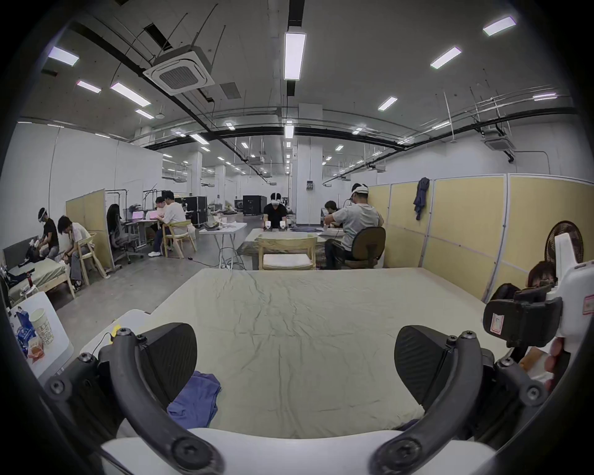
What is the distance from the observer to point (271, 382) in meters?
0.433

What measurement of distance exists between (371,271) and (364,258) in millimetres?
446

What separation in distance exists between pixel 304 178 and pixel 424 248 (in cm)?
560.7

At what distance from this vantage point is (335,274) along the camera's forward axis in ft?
4.246

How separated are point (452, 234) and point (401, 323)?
1307 mm

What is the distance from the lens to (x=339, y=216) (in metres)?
1.933

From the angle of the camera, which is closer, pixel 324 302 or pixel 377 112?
pixel 324 302

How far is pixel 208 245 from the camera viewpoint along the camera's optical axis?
3922 mm

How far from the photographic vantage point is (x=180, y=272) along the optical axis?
2.272m

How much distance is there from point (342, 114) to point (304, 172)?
126.66 inches

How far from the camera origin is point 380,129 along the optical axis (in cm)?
627.2

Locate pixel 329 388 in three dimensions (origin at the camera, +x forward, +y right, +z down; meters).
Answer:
(0.411, 0.102, 0.466)

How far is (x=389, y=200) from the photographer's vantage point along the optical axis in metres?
2.568

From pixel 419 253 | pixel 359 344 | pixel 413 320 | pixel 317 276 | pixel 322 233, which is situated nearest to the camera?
pixel 359 344

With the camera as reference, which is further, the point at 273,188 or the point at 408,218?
the point at 273,188

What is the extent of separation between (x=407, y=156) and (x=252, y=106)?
7.202 metres

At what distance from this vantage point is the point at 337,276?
1.245 meters

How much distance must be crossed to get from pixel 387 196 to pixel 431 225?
1.133 metres

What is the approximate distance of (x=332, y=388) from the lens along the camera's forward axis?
0.410m

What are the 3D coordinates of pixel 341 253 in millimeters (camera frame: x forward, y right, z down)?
(1927, 493, 168)

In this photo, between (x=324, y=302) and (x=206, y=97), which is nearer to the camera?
(x=324, y=302)

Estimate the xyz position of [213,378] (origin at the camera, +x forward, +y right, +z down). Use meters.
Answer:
(0.405, -0.271, 0.453)

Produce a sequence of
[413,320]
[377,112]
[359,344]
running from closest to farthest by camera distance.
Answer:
[359,344] → [413,320] → [377,112]
